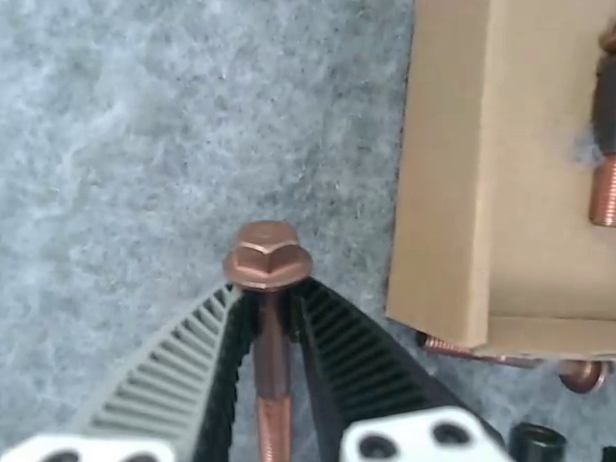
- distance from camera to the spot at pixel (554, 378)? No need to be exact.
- Approx. 175 millimeters.
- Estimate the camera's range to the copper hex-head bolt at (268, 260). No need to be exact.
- Approx. 114 millimeters.
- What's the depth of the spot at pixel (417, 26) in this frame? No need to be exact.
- Approx. 154 millimeters.
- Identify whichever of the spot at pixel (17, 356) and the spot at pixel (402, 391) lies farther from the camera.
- The spot at pixel (17, 356).
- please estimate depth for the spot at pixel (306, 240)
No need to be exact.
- Approx. 148 millimeters.
